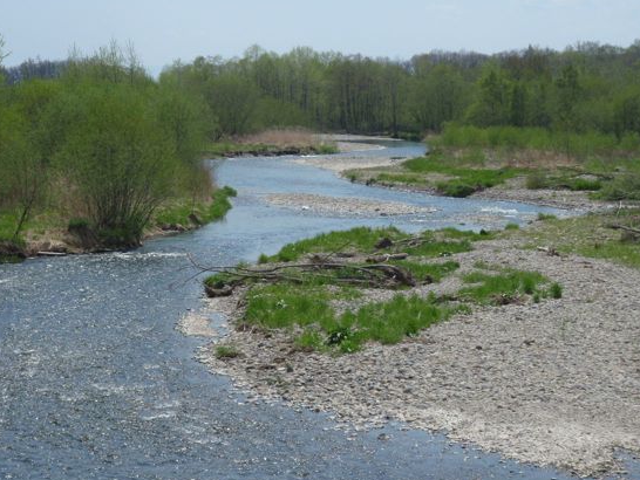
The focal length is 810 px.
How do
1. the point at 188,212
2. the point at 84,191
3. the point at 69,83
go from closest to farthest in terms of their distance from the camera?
1. the point at 84,191
2. the point at 188,212
3. the point at 69,83

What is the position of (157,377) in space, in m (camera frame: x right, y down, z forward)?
(-4.23, 3.59, 21.16)

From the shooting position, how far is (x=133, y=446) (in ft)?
54.7

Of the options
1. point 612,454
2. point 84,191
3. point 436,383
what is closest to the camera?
point 612,454

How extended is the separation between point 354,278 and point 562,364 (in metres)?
11.5

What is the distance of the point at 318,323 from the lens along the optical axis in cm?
2493

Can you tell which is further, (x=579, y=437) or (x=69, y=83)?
(x=69, y=83)

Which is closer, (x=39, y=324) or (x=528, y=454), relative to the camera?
(x=528, y=454)

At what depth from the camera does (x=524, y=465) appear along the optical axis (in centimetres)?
1546

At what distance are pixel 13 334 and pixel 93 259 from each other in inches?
553

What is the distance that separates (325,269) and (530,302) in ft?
28.1

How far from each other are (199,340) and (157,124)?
111ft

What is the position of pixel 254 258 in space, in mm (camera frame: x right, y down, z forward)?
(-3107, 867, 38763)

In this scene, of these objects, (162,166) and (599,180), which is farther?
(599,180)

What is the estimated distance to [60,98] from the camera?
4983cm

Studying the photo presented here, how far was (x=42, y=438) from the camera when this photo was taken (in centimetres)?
1709

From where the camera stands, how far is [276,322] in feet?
82.6

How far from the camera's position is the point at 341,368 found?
2120cm

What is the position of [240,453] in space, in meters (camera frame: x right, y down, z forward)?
(-1.59, 4.29, 16.32)

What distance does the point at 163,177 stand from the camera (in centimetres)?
4419

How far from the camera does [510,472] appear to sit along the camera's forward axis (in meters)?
15.2

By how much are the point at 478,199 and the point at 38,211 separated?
38.1 meters

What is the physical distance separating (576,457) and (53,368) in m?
13.6
